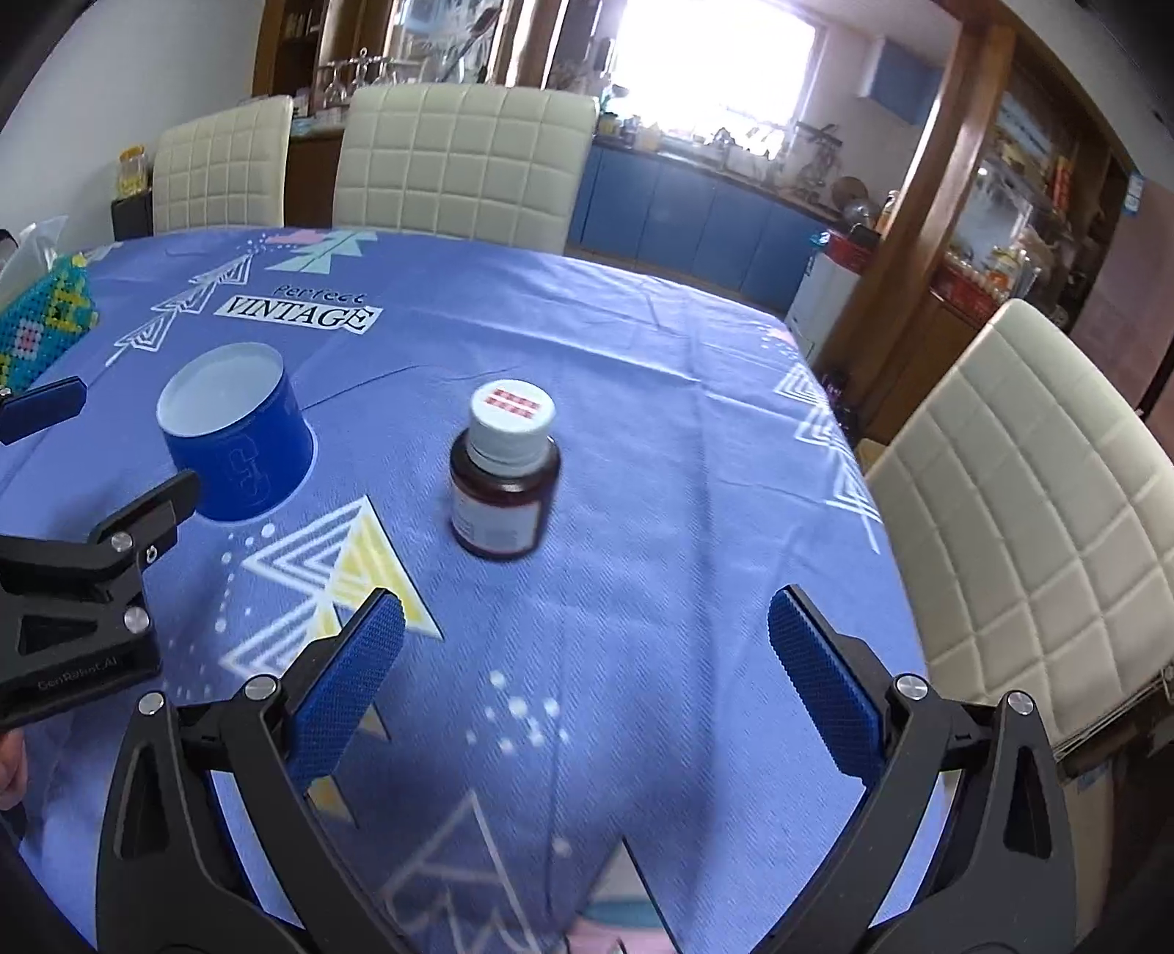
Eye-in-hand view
### Depth of the brown bottle from the viewer? Give it in cm.
15.7 centimeters

### What width must the gripper clear to close on the brown bottle? Give it in cm.
4.1 centimeters

